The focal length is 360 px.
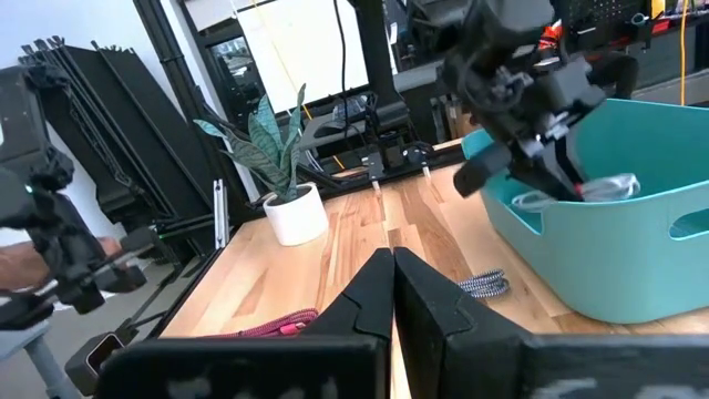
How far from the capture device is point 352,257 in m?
0.501

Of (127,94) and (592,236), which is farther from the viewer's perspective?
(127,94)

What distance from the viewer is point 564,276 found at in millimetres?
290

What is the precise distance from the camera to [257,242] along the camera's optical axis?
25.60 inches

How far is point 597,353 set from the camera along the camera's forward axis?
0.035 metres

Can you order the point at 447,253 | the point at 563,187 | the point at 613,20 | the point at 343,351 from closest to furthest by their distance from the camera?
the point at 343,351 < the point at 563,187 < the point at 447,253 < the point at 613,20

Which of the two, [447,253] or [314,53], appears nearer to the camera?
[447,253]

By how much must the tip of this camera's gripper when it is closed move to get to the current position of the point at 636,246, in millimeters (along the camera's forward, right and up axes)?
(134, 176, -14)

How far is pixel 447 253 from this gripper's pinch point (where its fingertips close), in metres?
0.354

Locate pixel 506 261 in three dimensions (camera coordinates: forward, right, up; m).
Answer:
(0.396, 0.160, -0.068)

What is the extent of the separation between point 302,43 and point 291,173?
2.461 metres

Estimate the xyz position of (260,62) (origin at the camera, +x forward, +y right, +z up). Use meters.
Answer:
(2.771, -0.778, 1.056)

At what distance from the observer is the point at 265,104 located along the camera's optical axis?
0.590 meters

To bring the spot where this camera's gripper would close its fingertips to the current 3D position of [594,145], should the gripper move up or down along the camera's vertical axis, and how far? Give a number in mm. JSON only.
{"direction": "up", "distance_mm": 79}

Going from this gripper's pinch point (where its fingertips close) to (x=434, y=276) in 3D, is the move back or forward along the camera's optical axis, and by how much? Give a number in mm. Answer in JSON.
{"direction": "back", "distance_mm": 26}

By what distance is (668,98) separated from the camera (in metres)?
2.917

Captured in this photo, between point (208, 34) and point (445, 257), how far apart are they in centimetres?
324.3

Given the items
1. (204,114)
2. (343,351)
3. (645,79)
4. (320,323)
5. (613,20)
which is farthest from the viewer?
(645,79)

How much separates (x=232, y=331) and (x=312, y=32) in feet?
8.832

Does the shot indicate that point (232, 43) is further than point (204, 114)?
Yes

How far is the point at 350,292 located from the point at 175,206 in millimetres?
2843

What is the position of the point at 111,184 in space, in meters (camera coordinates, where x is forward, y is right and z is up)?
(0.731, -0.513, 0.031)

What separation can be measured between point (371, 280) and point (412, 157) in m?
0.680

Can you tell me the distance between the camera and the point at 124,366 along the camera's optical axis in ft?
0.115

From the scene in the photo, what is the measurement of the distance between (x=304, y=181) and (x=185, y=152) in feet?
7.739

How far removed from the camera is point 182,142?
8.982 ft

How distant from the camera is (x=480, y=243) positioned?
44.4 centimetres
